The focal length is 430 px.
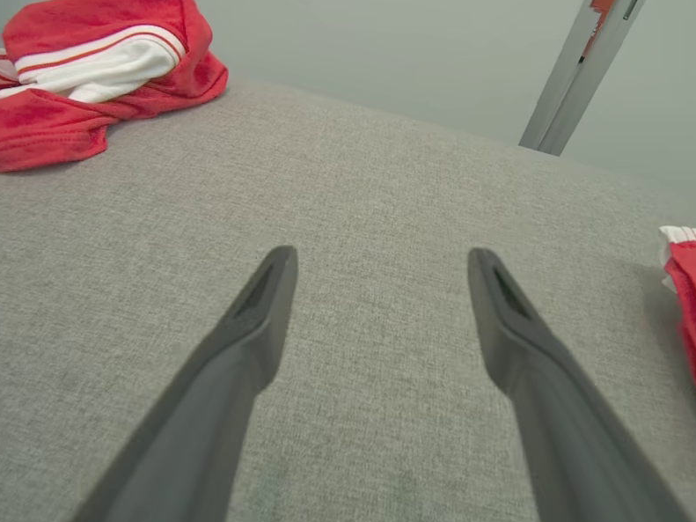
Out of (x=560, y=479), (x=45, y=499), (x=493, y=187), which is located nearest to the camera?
(x=560, y=479)

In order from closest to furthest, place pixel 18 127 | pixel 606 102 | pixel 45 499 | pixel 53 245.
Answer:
1. pixel 45 499
2. pixel 53 245
3. pixel 18 127
4. pixel 606 102

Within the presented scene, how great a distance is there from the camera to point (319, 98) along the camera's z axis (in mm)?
409

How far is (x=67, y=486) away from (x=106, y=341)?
0.183 feet

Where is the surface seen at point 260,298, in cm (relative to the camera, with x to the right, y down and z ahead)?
(-1.8, 0.7, 8.9)

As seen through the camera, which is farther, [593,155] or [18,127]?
[593,155]

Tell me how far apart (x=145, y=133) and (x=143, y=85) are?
4.0cm

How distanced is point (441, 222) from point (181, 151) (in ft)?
0.59

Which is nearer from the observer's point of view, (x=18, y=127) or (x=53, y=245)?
(x=53, y=245)

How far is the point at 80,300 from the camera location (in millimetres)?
196

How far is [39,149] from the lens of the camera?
0.25 metres

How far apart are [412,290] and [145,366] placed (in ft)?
0.42

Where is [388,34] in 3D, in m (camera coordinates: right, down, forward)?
(0.064, -0.347, 0.630)

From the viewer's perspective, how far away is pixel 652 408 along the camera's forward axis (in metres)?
0.20

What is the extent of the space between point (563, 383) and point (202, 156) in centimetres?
27.3

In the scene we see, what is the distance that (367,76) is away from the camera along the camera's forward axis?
0.68m

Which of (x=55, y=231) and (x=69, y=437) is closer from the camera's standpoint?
(x=69, y=437)

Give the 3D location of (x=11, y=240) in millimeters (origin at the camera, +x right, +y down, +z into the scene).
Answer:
(-166, -10, 216)

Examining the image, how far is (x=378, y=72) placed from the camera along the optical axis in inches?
26.38

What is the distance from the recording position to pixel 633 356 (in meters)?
0.21

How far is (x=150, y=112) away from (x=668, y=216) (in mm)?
416

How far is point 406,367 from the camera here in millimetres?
193

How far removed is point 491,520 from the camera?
0.16m
